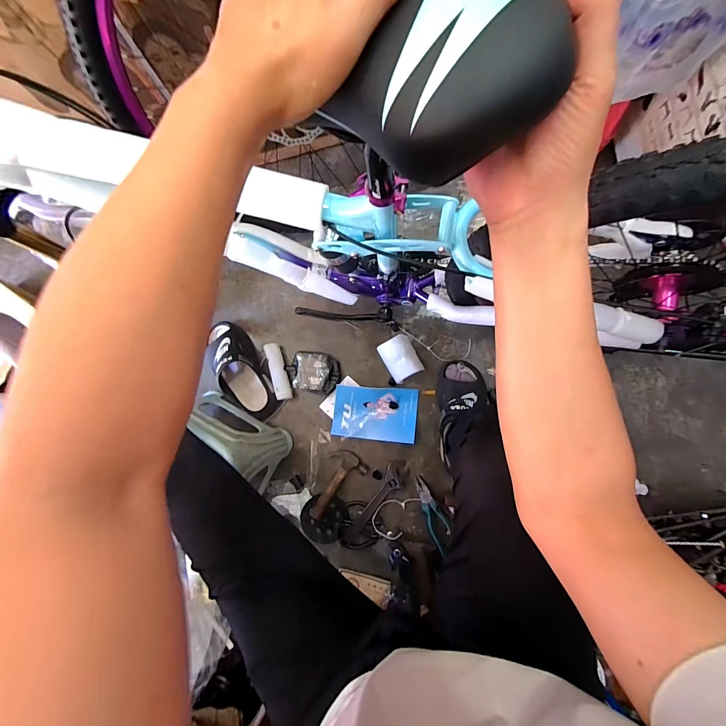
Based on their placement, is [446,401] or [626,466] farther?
[446,401]

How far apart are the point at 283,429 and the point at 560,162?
81.3 centimetres

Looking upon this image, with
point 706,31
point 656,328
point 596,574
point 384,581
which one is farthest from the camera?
point 384,581

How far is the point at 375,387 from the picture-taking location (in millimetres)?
870

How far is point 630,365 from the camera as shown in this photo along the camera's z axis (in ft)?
2.730

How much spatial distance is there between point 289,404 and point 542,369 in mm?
731

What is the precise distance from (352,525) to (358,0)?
0.877 m

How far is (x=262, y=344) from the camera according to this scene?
920 millimetres

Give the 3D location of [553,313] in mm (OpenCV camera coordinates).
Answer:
(135, -35, 242)

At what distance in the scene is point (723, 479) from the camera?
2.633 feet

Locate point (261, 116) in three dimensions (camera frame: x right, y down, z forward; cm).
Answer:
(-6.0, -14.4, 20.0)

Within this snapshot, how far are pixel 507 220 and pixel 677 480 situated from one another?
90.7cm

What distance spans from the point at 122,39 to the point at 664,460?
1404 millimetres

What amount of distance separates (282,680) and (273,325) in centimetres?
71.3

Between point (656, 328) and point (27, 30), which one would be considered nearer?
point (656, 328)

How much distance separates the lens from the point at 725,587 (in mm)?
745

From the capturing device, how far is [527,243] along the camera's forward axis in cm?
23.8

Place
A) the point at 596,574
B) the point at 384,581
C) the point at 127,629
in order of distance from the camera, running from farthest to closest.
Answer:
the point at 384,581 → the point at 596,574 → the point at 127,629

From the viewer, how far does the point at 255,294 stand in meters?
0.943

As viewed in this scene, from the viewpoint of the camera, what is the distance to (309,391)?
86.7 centimetres

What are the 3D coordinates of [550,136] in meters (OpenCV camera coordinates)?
(0.111, -0.133, 0.201)

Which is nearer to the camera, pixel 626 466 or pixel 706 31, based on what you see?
pixel 626 466

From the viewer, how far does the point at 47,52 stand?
0.584 m
